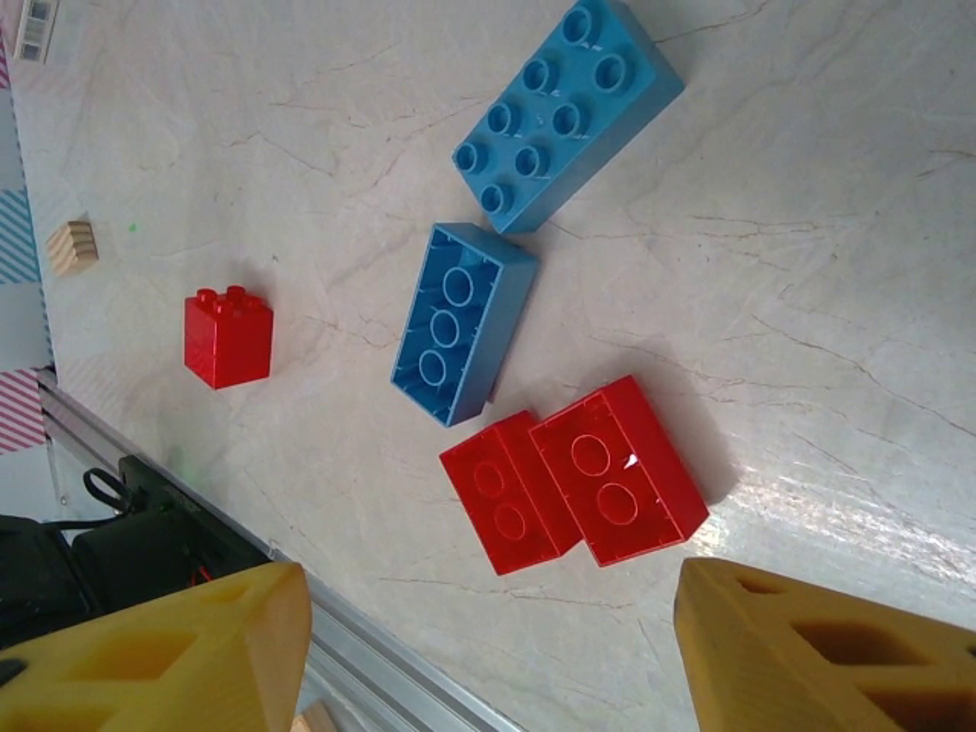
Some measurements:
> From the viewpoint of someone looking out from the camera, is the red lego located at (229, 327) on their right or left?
left
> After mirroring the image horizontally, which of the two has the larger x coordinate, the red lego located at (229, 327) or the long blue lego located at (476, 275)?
the red lego
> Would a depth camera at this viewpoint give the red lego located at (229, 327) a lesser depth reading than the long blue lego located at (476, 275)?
no
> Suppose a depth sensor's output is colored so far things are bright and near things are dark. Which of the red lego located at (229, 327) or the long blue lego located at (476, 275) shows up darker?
the long blue lego
